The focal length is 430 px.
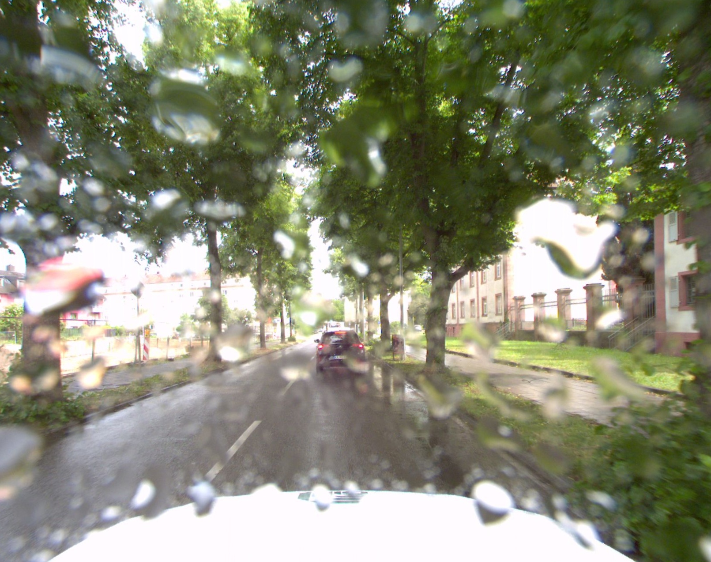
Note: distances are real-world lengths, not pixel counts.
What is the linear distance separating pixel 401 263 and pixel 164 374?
14086 mm

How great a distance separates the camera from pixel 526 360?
15919mm

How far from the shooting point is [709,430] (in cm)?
292

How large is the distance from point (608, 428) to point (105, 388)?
41.1 feet

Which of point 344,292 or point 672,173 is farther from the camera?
point 344,292

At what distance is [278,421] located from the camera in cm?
710

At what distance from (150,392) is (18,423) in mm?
4549

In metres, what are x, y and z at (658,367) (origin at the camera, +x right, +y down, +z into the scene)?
(2.18, 0.63, 3.20)

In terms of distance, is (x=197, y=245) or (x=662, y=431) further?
(x=197, y=245)

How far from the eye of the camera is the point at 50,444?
6805mm

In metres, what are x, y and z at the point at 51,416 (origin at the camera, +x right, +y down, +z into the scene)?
(-5.30, 2.32, 6.90)

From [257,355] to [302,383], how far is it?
15271 millimetres

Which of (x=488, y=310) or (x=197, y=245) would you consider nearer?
(x=197, y=245)

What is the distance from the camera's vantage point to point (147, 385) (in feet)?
40.0

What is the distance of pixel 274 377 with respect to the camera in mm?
14862

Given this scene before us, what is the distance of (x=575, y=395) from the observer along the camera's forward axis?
8.90 meters

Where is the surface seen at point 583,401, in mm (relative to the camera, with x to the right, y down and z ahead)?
(4302, 2279, 8253)

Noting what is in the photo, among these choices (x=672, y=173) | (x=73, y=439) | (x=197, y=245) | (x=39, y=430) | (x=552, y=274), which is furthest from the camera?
(x=552, y=274)

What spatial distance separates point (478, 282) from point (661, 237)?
84.2 ft

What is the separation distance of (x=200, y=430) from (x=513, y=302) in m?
35.9

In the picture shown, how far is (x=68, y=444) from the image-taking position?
23.0 ft

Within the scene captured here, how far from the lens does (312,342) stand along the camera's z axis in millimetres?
14522

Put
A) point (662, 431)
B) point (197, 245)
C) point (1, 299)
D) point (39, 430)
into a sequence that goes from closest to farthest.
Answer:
point (662, 431) → point (39, 430) → point (197, 245) → point (1, 299)
